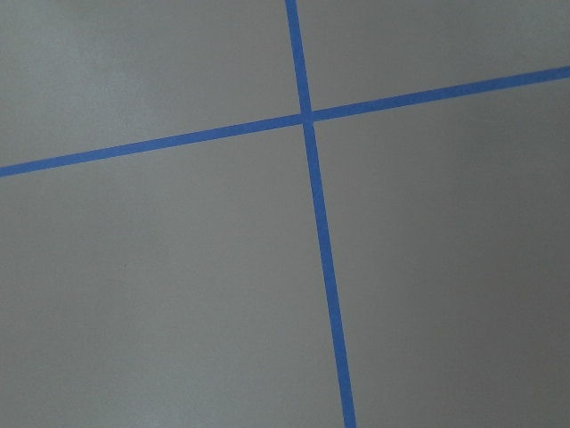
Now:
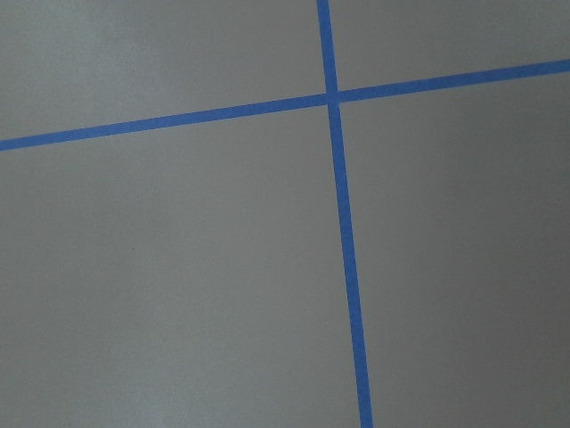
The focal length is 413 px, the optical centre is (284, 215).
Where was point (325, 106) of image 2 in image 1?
[300, 125]
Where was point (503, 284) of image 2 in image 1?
[473, 286]
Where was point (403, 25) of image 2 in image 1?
[369, 48]
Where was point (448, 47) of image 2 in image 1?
[411, 67]
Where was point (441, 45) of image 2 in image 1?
[405, 66]
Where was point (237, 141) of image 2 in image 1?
[219, 160]
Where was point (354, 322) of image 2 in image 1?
[335, 327]
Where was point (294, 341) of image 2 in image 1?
[279, 348]
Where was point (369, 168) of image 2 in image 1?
[343, 181]
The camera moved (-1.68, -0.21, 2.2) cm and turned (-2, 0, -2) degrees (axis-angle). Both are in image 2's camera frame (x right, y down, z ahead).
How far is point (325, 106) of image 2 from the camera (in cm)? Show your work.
Match in image 1: (300, 125)
Lens distortion: small
Corrected for the turn = (300, 125) rotated by (2, 0, 2) degrees = (304, 110)
Disparity in x = 304 - 325 = -21 px
Pixels from centre = 304 - 284 = 20 px
Depth = (focal length × move right - pixels from centre × move ahead) / disparity = (413 × (-1.68) - 20 × 2.2) / (-21) = (-693.84 - 44) / (-21) = -737.84 / (-21) = 35.1 cm
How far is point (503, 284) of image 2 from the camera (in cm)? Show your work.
Match in image 1: (473, 286)
Lens distortion: small
Corrected for the turn = (473, 286) rotated by (2, 0, 2) degrees = (470, 278)
Disparity in x = 470 - 503 = -33 px
Pixels from centre = 470 - 284 = 186 px
Depth = (focal length × move right - pixels from centre × move ahead) / disparity = (413 × (-1.68) - 186 × 2.2) / (-33) = (-693.84 - 409.2) / (-33) = -1103.04 / (-33) = 33.4 cm
